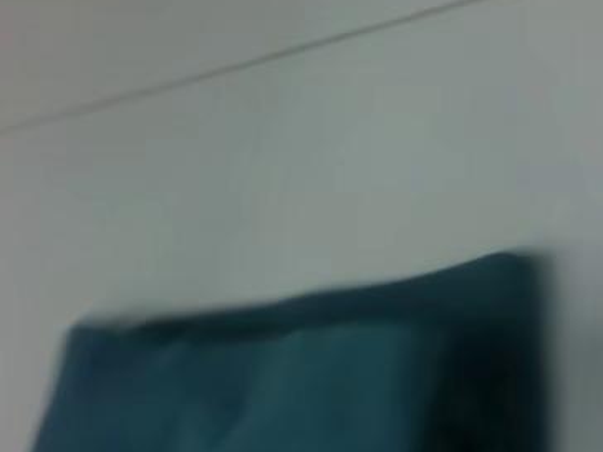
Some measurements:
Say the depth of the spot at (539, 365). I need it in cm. 35.1 centimeters
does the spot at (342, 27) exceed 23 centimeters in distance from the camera yep
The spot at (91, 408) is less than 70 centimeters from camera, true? yep
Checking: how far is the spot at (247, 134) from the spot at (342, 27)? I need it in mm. 70 millimeters
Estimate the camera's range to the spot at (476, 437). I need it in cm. 34.8 centimeters
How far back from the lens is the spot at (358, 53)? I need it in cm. 47.0 centimeters
